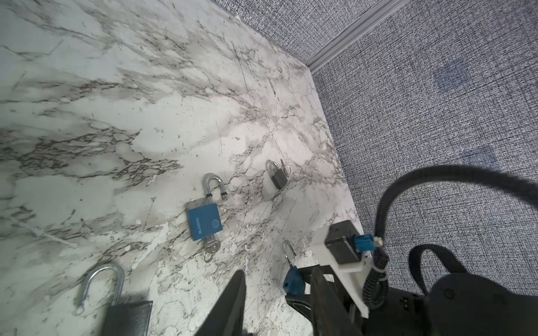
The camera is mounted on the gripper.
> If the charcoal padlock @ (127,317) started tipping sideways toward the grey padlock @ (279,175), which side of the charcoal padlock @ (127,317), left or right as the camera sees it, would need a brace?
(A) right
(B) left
A
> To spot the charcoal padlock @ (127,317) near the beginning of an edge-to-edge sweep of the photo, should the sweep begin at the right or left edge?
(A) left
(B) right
A
